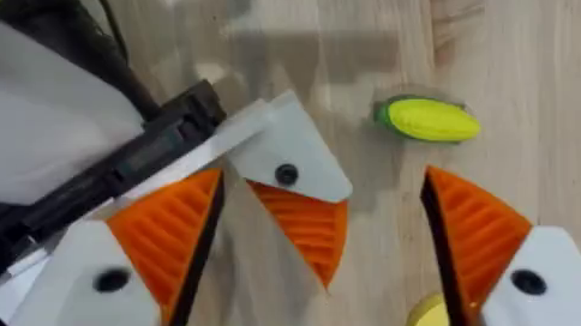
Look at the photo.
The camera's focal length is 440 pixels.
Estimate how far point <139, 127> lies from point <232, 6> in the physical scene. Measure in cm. 20.2 cm.
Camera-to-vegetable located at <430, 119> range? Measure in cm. 35.2 cm.
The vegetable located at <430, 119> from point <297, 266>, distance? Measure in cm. 18.0 cm.
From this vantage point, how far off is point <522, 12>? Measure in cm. 36.6 cm.
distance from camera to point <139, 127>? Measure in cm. 18.3 cm.
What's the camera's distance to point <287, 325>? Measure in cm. 42.3 cm.
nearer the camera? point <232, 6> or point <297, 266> Point <232, 6>.
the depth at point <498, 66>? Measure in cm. 37.6 cm.
